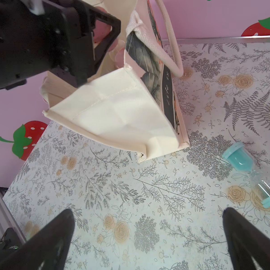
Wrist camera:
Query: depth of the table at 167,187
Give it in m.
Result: 0.332 m
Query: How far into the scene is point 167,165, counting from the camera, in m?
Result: 0.351 m
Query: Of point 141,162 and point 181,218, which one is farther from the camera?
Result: Point 141,162
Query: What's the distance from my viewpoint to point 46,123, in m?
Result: 0.729 m
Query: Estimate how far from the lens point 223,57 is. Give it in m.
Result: 0.386 m
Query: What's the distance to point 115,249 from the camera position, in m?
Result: 0.338 m
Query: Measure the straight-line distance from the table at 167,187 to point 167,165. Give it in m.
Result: 0.046 m
